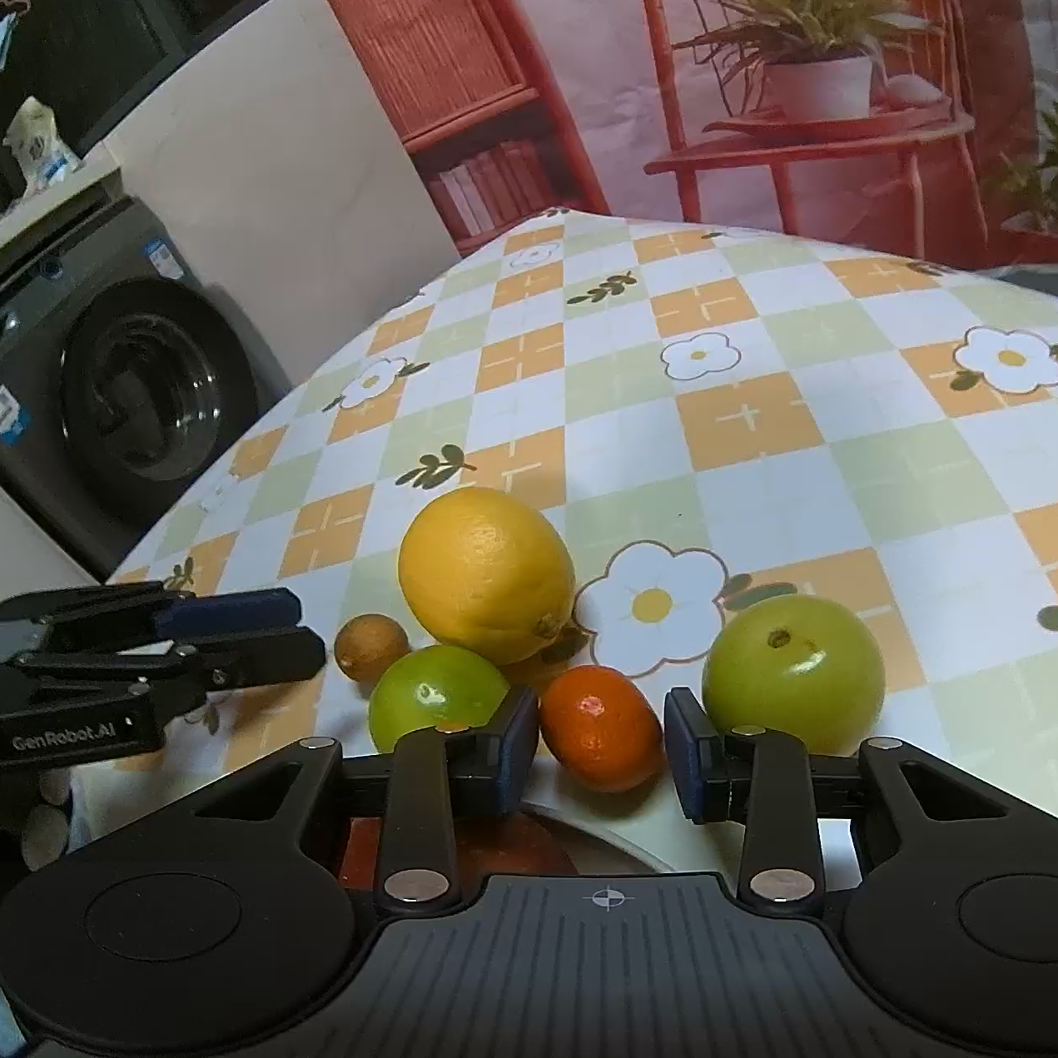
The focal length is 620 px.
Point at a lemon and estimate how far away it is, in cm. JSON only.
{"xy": [487, 574], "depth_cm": 18.6}
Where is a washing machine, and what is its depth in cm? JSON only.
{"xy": [130, 402], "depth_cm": 98.7}
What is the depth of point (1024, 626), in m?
0.16
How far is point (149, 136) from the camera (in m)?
0.77
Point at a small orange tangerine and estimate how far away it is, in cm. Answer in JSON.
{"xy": [602, 727], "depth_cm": 14.0}
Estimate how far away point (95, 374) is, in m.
0.79
